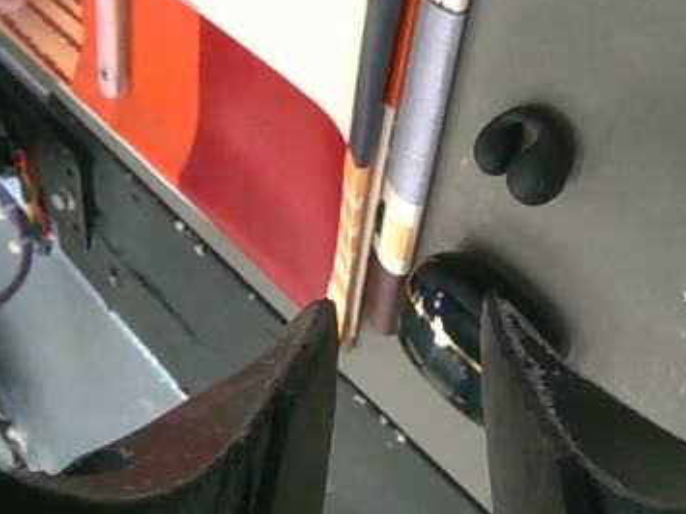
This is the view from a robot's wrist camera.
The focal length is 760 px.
[request] Estimate the extra distance from the camera to the point at [501, 238] compared with the point at [617, 45]. [mm] Reply in plain English.
[reply] The additional distance from the camera to the point at [501, 238], beyond the point at [617, 45], is 53 mm.
[request] Estimate the extra distance from the camera to the point at [348, 198] compared with the point at [439, 74]. [mm] Reply in plain English.
[reply] The additional distance from the camera to the point at [348, 198], beyond the point at [439, 74], is 41 mm.
[request] Estimate the extra distance from the camera to the point at [329, 513] compared with the point at [476, 49]. [mm] Reply in plain English.
[reply] The additional distance from the camera to the point at [329, 513], beyond the point at [476, 49], is 171 mm.
[request] How far does the camera sit from the point at [180, 225], in mm? Reply in plain English.
[reply] Seen from the camera, the point at [180, 225] lies at a depth of 372 mm.
